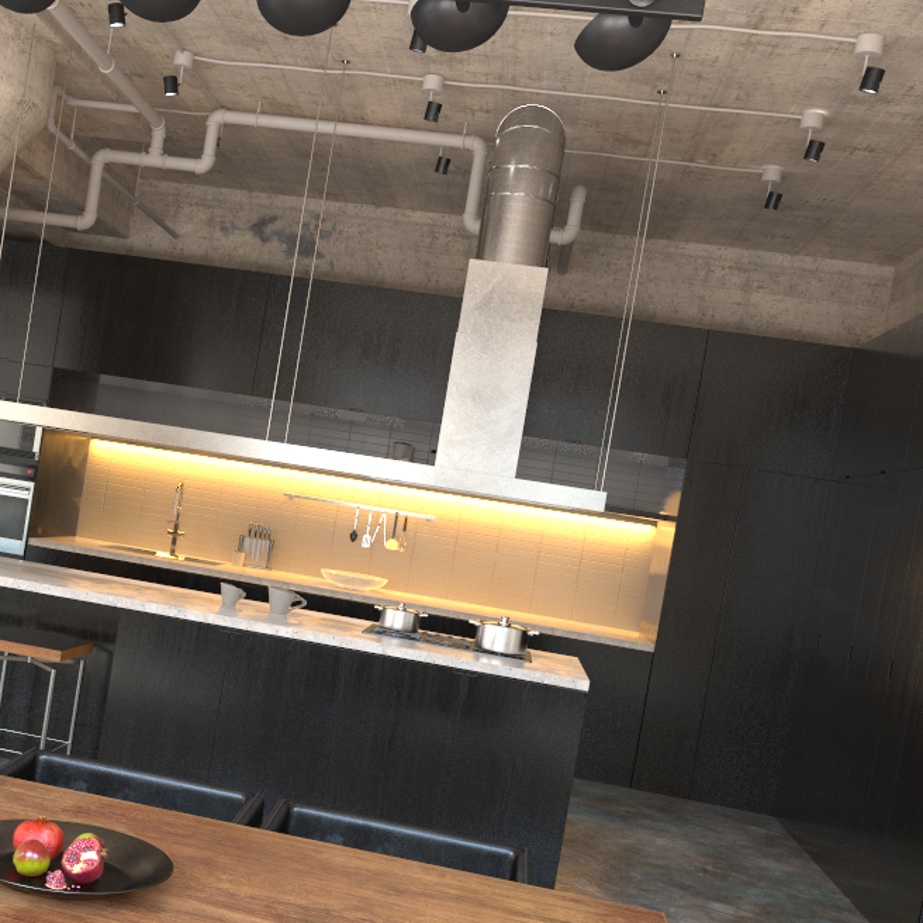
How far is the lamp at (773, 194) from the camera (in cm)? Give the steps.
Endpoints: (771, 165), (771, 210)
True size ≈ 25.4 cm
Apparent size = 210 − 165 = 45 px
Focal length ≈ 1250 px
Distance from the camera = focal length × true size ÷ apparent size = 1250 × 25.4 ÷ 45 = 705.6 cm
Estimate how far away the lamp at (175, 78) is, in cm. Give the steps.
Endpoints: (187, 50), (167, 97)
True size ≈ 27.4 cm
Apparent size = √((187 − 167)² + (97 − 50)²) = 51 px
Distance from the camera = focal length × true size ÷ apparent size = 1250 × 27.4 ÷ 51 = 671.6 cm
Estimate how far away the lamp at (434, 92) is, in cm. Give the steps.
Endpoints: (434, 73), (429, 122)
True size ≈ 25.0 cm
Apparent size = √((434 − 429)² + (122 − 73)²) = 49 px
Distance from the camera = focal length × true size ÷ apparent size = 1250 × 25.0 ÷ 49 = 637.8 cm
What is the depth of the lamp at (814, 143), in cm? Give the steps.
Endpoints: (813, 108), (811, 161)
True size ≈ 25.9 cm
Apparent size = √((813 − 811)² + (161 − 108)²) = 53 px
Distance from the camera = focal length × true size ÷ apparent size = 1250 × 25.9 ÷ 53 = 610.8 cm
